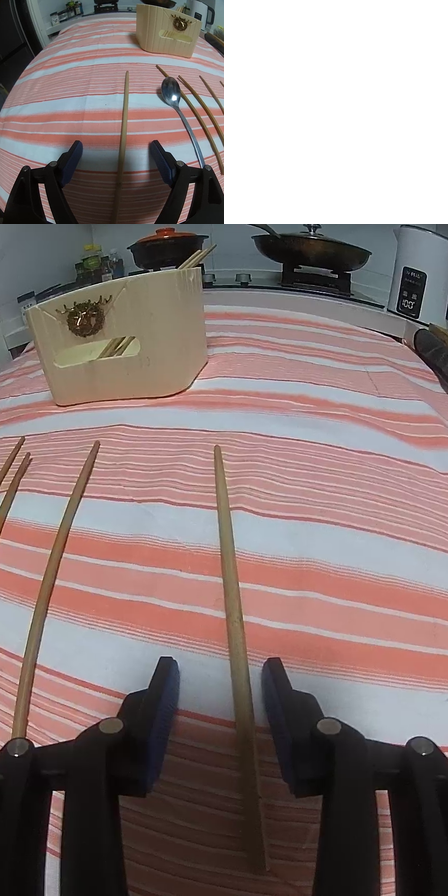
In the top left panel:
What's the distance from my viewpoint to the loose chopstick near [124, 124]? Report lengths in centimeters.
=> 13.2
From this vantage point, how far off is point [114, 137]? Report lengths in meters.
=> 0.126
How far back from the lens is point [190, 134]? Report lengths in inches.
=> 4.5
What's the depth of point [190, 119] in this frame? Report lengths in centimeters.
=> 12.6
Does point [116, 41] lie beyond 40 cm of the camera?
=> No.
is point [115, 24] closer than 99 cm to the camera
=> Yes.
